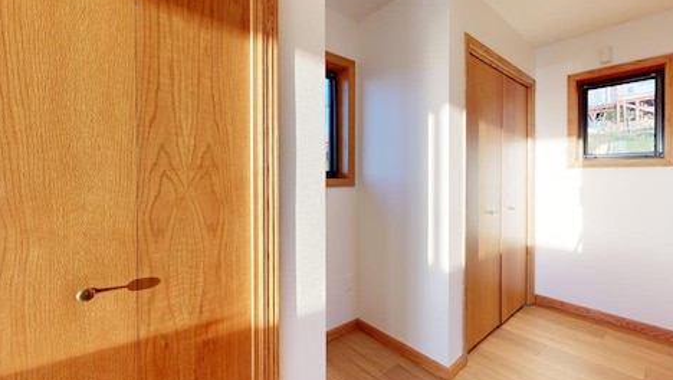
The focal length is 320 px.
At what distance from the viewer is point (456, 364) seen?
6.32ft

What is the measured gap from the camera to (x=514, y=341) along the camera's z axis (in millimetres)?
2253

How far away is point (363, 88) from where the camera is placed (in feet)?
7.94

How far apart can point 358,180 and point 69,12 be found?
6.34ft

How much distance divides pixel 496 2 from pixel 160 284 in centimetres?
249

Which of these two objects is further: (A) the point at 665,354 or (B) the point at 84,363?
(A) the point at 665,354

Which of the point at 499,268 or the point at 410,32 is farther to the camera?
the point at 499,268

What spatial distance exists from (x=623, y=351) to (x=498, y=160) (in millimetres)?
1516

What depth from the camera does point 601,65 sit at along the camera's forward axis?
2368 millimetres

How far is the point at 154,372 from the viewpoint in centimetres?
90

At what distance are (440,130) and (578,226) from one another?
67.6 inches

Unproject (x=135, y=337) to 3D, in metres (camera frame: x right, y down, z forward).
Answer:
(-0.49, 0.36, 0.87)

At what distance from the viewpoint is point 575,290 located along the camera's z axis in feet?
8.47

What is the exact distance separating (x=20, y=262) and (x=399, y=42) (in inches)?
82.2

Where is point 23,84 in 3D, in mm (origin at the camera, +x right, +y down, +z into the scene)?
(-643, -223, 731)

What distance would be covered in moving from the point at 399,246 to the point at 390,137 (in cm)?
76

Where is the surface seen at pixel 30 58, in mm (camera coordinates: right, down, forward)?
(-634, -280, 734)

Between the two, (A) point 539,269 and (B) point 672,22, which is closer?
(B) point 672,22

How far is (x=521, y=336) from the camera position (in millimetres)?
2326

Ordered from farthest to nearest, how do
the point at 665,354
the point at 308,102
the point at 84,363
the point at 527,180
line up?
the point at 527,180, the point at 665,354, the point at 308,102, the point at 84,363

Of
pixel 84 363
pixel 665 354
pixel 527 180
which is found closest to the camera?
pixel 84 363

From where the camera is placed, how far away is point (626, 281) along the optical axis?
231 cm

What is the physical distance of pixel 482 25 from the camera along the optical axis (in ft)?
6.81
